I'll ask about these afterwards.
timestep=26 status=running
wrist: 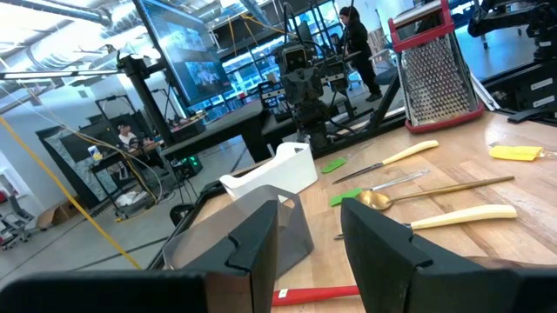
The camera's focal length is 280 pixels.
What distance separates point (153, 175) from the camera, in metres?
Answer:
4.59
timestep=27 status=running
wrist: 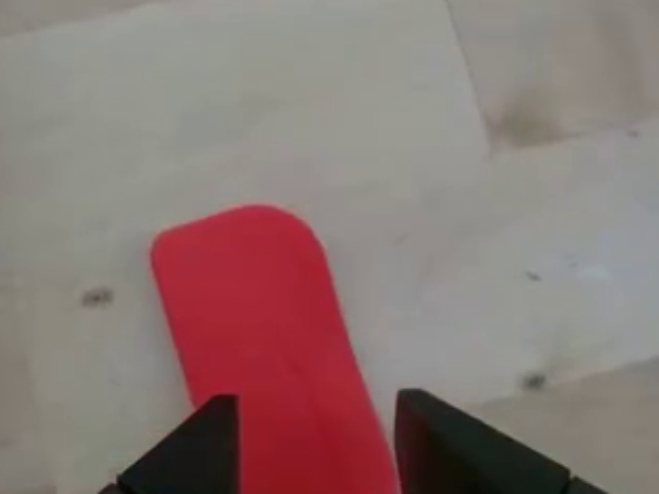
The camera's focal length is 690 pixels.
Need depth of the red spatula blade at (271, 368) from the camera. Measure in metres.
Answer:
0.12
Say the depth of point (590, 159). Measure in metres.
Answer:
0.15
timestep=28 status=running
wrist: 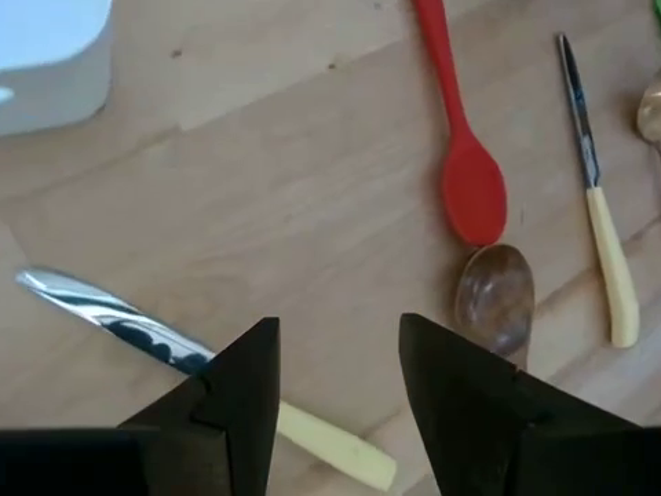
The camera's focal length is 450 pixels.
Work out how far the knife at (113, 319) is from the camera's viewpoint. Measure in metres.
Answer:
0.20
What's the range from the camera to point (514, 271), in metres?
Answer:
0.27
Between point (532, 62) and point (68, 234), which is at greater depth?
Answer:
point (532, 62)
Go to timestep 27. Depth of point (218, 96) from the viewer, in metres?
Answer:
0.14
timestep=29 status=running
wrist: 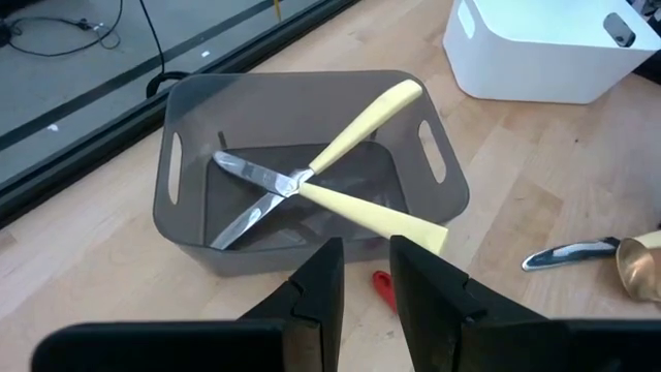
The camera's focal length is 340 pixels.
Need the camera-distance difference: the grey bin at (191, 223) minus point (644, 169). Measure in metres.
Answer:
-0.11
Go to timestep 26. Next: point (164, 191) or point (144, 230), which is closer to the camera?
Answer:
point (144, 230)
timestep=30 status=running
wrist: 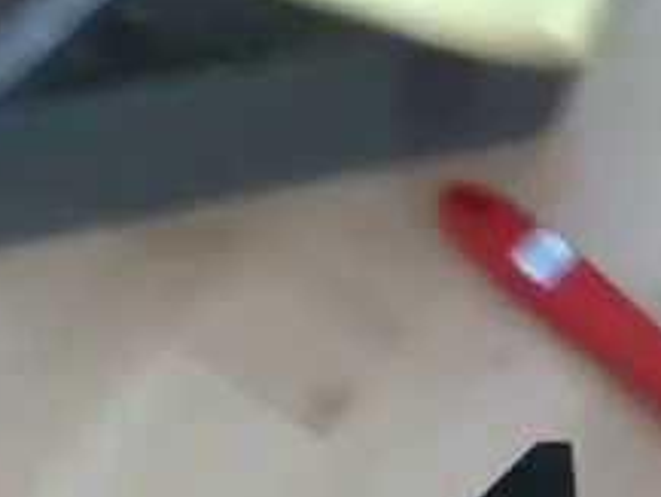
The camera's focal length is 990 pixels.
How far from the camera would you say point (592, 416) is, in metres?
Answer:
0.22
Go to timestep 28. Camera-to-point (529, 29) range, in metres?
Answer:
0.30
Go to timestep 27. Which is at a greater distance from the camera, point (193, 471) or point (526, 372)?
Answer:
point (526, 372)
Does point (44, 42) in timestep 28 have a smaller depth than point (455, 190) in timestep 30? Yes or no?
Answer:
Yes
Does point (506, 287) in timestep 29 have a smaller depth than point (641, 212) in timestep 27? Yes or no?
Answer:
No
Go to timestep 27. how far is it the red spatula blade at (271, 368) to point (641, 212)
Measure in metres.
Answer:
0.08
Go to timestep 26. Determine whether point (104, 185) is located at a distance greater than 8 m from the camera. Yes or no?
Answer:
No
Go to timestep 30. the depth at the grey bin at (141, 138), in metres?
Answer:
0.22
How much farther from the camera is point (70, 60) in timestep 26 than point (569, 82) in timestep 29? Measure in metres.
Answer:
4.01
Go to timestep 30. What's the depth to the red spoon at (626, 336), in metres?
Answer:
0.22
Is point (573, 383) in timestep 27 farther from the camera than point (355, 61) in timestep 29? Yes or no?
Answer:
No
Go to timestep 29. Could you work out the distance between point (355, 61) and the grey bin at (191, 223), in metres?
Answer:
0.27
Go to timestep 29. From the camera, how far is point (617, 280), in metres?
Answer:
0.28
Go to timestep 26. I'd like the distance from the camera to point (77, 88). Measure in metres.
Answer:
4.96
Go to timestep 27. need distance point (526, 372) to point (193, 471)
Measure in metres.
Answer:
0.08
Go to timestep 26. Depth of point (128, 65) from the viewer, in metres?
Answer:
1.11
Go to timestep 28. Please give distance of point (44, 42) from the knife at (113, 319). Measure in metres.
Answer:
0.12
